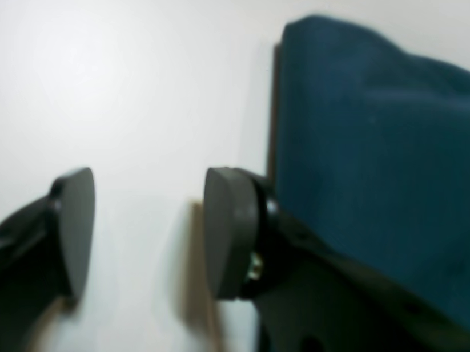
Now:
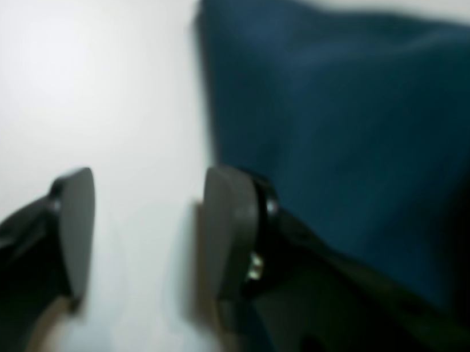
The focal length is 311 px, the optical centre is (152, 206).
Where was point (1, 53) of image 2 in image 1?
[47, 86]
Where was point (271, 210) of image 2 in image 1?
on the gripper
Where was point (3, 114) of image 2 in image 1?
[44, 146]
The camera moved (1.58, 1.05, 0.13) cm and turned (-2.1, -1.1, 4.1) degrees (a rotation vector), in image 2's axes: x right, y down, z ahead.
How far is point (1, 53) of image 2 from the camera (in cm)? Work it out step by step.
Match in image 1: (47, 86)
Lens distortion: small
With the camera's turn undone = (47, 86) rotated by (2.1, 1.1, -4.1) degrees = (43, 81)
Parallax in x = 43 - 1 = 42 px
Pixels from centre = 43 - 152 = -109 px
Depth = (focal length × move right - pixels from centre × move ahead) / parallax = (311 × 1.58 - (-109) × 0.13) / 42 = (491.38 - (-14.17)) / 42 = 505.55 / 42 = 12.0 cm
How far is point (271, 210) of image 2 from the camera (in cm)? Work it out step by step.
Match in image 1: it moves with the camera, so can't triangulate
Depth by eye ≈ 8.1 cm
